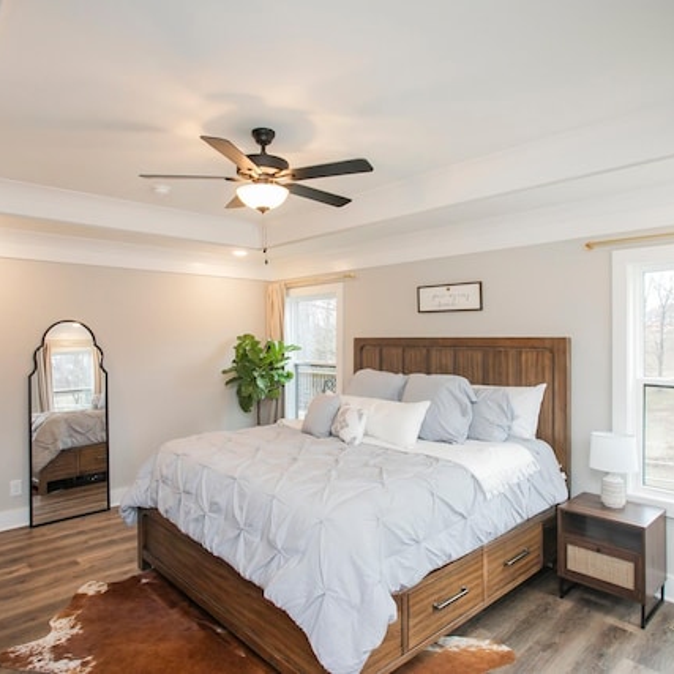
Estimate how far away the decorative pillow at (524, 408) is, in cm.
356.6
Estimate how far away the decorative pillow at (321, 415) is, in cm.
372.2
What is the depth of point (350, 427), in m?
3.539
